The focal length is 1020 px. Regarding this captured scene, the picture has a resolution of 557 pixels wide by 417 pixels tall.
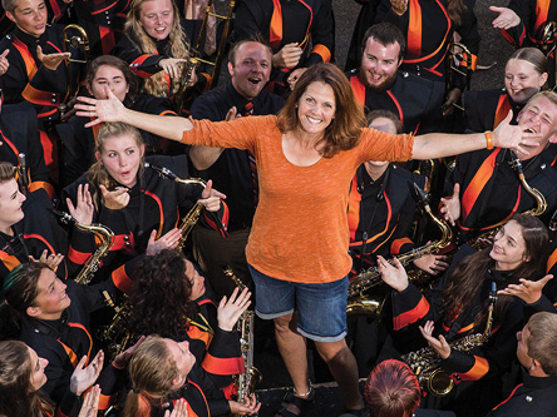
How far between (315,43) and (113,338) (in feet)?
9.81

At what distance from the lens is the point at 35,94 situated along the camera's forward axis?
7167mm

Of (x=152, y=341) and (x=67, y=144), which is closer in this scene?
(x=152, y=341)

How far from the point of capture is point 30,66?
7.18 m

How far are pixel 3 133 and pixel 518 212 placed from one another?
329cm

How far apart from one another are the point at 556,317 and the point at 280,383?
2086 millimetres

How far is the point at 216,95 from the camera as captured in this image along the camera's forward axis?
6749mm

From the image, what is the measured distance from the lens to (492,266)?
5.75m

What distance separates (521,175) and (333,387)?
5.69 ft

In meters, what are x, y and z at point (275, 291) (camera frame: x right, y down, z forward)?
(-0.02, 0.43, 5.38)

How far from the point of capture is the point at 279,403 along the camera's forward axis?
20.0 ft

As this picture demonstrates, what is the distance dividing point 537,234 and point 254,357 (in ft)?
6.59

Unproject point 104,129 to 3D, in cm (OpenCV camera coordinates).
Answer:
(-101, -46, 600)

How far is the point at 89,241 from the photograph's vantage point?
19.9ft

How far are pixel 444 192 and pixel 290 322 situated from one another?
1.67 metres

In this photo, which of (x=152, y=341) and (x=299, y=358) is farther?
(x=299, y=358)

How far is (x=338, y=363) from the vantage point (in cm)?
567

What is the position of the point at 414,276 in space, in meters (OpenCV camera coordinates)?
(0.86, 0.43, 6.44)

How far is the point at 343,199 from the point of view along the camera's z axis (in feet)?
16.6

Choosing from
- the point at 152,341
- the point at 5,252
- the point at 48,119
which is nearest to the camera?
the point at 152,341

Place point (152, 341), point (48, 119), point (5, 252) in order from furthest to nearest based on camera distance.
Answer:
point (48, 119), point (5, 252), point (152, 341)

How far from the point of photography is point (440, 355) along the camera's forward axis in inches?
216

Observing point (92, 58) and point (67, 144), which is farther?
point (92, 58)
